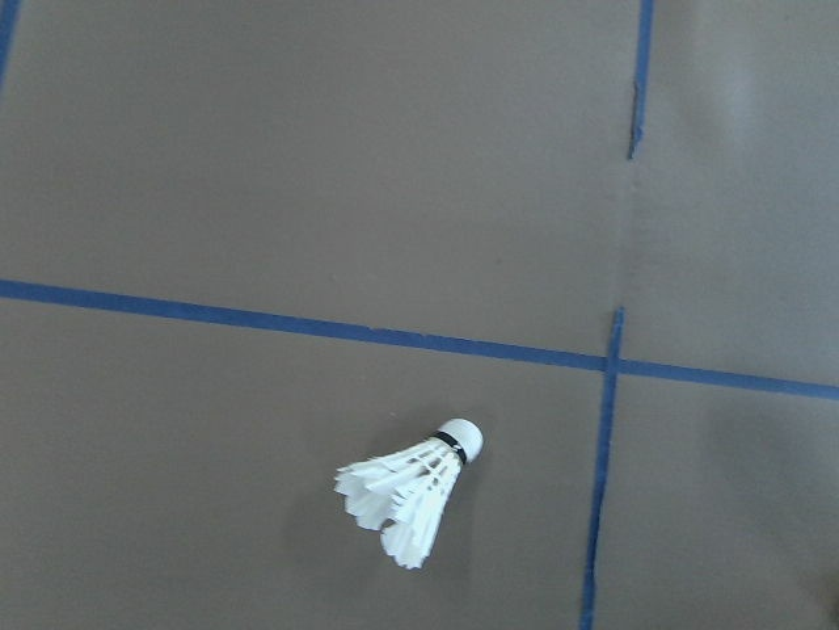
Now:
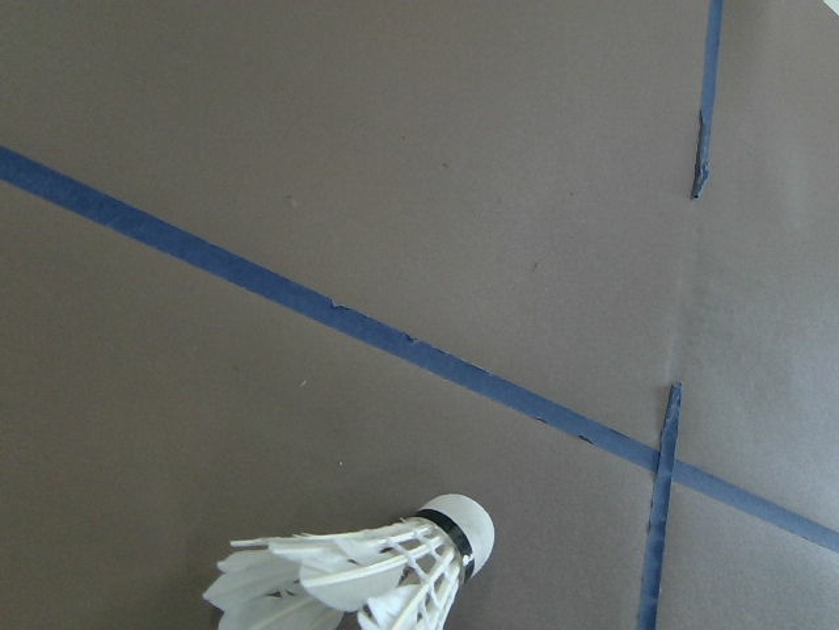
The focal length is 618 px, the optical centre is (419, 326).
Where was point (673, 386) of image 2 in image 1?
[616, 311]
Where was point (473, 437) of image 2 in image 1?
[470, 382]
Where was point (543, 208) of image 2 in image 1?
[499, 214]
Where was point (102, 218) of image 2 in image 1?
[239, 320]
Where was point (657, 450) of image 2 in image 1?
[605, 357]
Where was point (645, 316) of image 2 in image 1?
[590, 267]
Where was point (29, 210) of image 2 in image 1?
[206, 328]
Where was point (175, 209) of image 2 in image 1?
[272, 302]
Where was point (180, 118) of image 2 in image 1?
[260, 247]
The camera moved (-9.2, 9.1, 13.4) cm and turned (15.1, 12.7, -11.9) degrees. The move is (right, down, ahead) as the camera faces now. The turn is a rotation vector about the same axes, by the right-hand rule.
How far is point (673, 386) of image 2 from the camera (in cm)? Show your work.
Match in image 1: (616, 311)
Lens distortion: small
Without the rotation = (616, 311) rotated by (-15.1, -12.7, 11.9) degrees = (459, 500)
Parallax in x = 459 - 673 = -214 px
Pixels from centre = 459 - 419 = 40 px
Depth = (focal length * move right - pixels from centre * move ahead) / parallax = (618 * (-9.2) - 40 * 13.4) / (-214) = (-5685.6 - 536) / (-214) = -6221.6 / (-214) = 29.1 cm
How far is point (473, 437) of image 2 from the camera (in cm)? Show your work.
Match in image 1: (470, 382)
Lens distortion: small
Without the rotation = (470, 382) rotated by (-15.1, -12.7, 11.9) degrees = (300, 550)
Parallax in x = 300 - 473 = -173 px
Pixels from centre = 300 - 419 = -119 px
Depth = (focal length * move right - pixels from centre * move ahead) / parallax = (618 * (-9.2) - (-119) * 13.4) / (-173) = (-5685.6 - (-1594.6)) / (-173) = -4091 / (-173) = 23.6 cm
